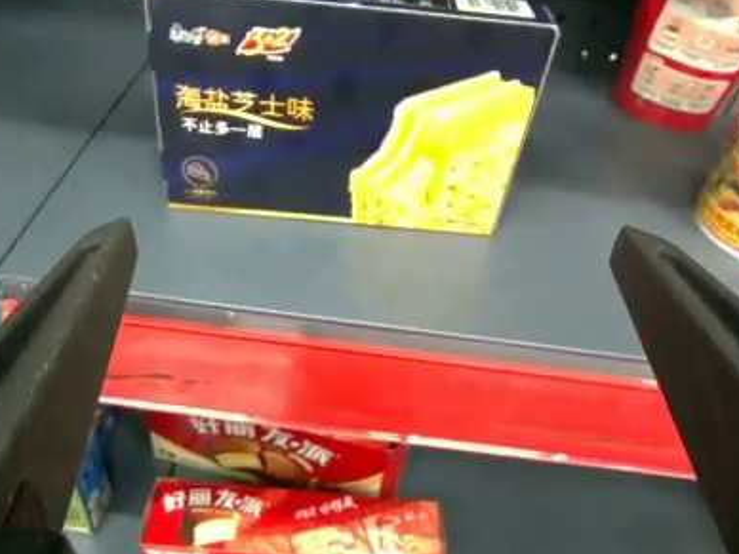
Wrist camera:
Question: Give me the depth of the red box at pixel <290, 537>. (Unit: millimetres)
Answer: 491

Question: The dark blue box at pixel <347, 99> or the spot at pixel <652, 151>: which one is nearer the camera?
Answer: dark blue box at pixel <347, 99>

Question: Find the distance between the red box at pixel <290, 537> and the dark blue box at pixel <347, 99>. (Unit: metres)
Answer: 0.372

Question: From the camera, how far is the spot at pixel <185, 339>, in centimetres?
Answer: 24.6

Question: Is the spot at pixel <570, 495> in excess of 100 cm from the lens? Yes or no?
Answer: no

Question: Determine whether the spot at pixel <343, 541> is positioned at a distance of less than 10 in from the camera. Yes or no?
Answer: no

